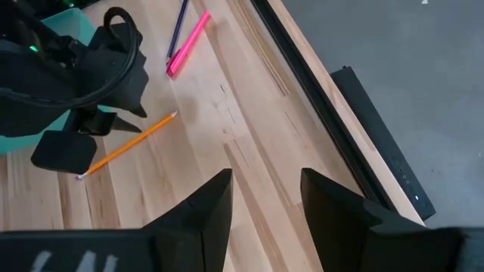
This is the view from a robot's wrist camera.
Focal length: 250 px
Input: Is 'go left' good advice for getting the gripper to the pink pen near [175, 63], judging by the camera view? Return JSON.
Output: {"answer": "yes"}
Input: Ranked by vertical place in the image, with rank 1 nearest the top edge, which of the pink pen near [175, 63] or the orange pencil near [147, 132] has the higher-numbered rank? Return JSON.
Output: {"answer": "the orange pencil"}
